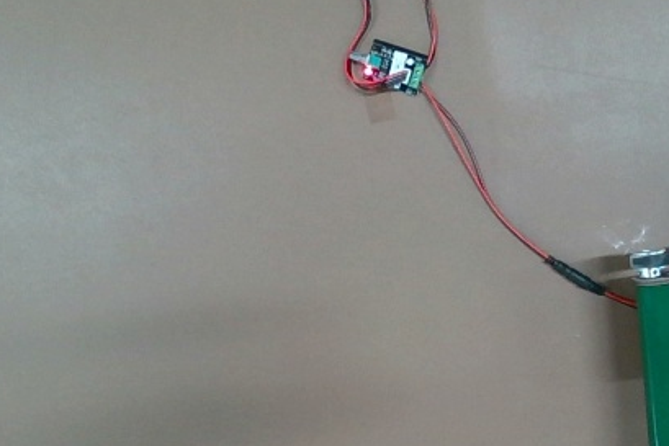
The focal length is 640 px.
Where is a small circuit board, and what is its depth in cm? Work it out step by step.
Pixel: (386, 61)
Edge pixels: (367, 58), (423, 77)
Apparent size = sqrt((423 - 367)^2 + (77 - 58)^2) = 59 px
Real size: about 5.0 cm
Depth = focal length * real size / apparent size = 640 * 5.0 / 59 = 54.2 cm
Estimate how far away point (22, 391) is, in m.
0.601
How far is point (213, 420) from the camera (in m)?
0.600
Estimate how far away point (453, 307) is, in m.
0.579
